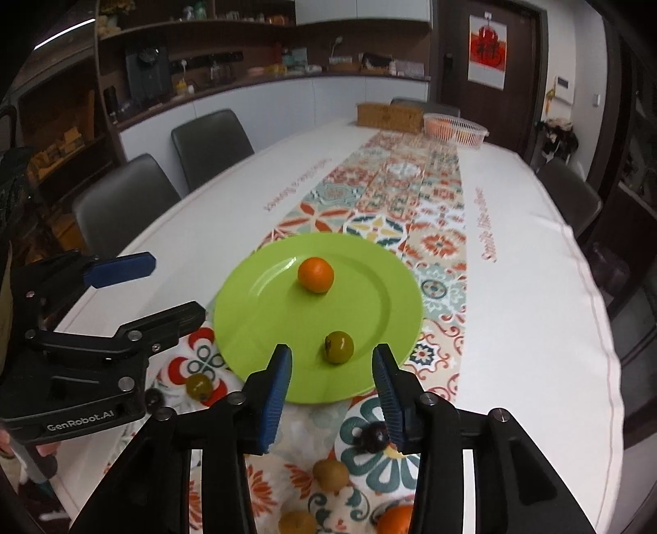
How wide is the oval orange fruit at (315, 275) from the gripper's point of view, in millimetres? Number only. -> 40
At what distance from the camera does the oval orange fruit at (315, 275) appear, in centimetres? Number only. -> 27
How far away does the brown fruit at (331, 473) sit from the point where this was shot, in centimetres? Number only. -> 14
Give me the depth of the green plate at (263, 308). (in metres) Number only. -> 0.28
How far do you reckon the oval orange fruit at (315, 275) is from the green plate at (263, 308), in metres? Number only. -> 0.07
